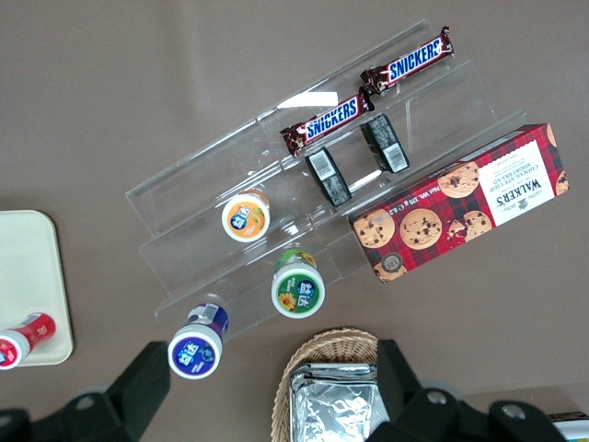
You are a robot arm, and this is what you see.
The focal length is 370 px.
the surface at <236, 157> depth value = 56.0 cm
depth of the surface at <227, 197> = 56.5 cm
depth at the surface at <344, 326> = 61.8 cm
